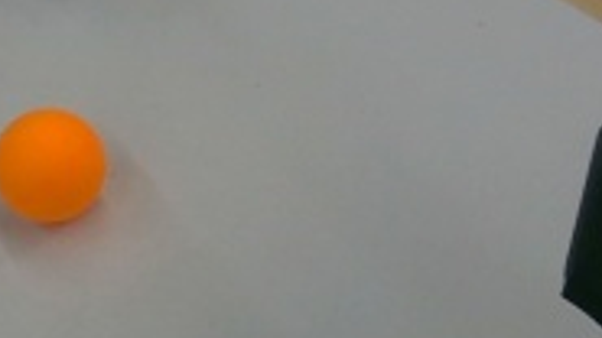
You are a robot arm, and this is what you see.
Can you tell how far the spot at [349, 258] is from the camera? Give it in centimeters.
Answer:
~26.2 cm
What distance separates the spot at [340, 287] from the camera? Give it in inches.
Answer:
~9.9 in
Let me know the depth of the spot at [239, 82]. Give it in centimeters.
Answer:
~31.3 cm
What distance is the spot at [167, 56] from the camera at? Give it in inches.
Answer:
~12.5 in
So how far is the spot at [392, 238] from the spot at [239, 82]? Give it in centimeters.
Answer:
~9.7 cm
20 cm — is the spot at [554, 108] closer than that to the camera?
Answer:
no
